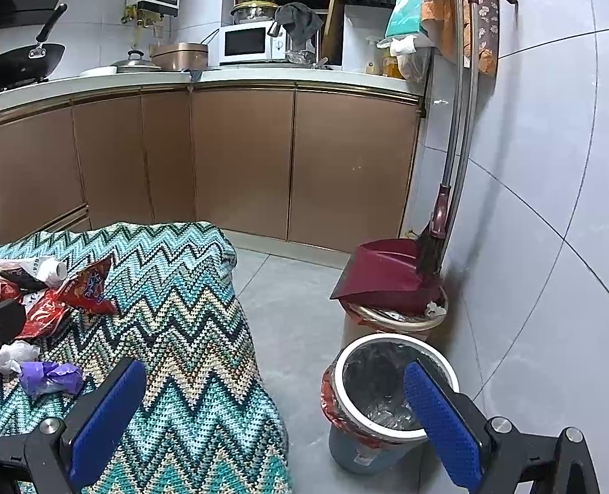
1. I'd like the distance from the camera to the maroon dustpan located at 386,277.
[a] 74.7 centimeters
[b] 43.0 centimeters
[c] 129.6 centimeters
[a] 74.7 centimeters
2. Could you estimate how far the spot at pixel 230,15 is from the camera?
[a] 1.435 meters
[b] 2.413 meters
[a] 1.435 meters
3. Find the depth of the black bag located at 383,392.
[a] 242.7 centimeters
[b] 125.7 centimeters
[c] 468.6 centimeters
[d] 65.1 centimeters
[d] 65.1 centimeters
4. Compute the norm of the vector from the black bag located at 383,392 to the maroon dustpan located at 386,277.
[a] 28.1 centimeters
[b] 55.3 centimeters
[a] 28.1 centimeters
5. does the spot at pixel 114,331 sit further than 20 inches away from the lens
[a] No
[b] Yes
[a] No
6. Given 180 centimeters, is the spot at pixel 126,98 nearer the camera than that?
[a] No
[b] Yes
[b] Yes
